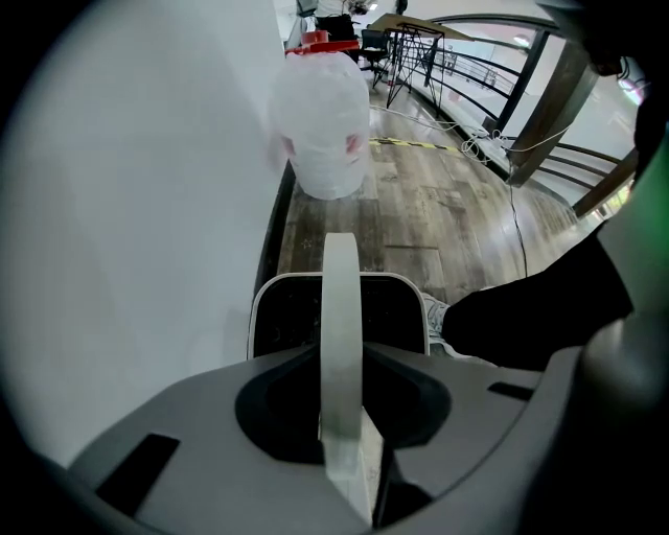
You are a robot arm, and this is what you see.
Tell me how far it is between the translucent plastic bag at column 321, row 120 and the wooden floor at column 439, row 210. (in meters)
0.540
Tell me how far into the scene the pale shoe at column 435, row 317 sits, measured from the camera. (in meters)
0.364
Tell me the distance from the viewpoint to the translucent plastic bag at column 321, row 120. (in meters)
0.298
What margin of depth does the wooden floor at column 439, row 210 have over the container at column 282, row 319? (in meters)
0.290
i need the depth for point column 239, row 321
(in meters)
0.310
Give the depth of point column 441, row 239 relative to the camera. (in meters)
0.516
